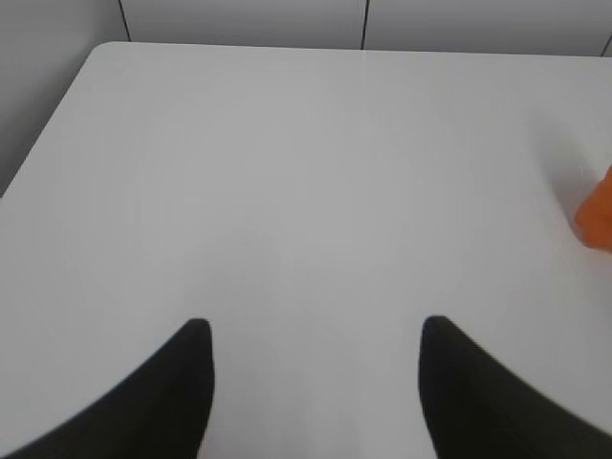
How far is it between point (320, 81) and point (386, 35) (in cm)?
14.5

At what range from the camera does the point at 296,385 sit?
30.7cm

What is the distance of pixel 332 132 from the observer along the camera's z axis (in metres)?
0.49

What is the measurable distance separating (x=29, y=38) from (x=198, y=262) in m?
0.30

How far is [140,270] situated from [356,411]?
7.42 inches

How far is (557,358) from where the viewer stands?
1.075ft

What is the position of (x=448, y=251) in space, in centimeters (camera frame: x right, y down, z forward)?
(11.5, 2.9, 38.9)

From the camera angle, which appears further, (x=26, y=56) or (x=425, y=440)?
(x=26, y=56)

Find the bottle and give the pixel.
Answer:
(599, 215)

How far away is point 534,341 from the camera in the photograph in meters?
0.34

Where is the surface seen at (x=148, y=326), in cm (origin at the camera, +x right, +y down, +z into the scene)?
(-11.1, 7.6, 32.7)

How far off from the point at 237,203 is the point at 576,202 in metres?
0.31

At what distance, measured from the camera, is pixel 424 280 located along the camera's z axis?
14.46 inches

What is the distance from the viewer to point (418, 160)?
18.40 inches

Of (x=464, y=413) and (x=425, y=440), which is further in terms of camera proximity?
(x=425, y=440)

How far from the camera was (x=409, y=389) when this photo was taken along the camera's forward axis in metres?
0.31

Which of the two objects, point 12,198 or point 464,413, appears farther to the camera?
point 12,198

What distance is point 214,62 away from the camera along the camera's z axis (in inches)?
22.67
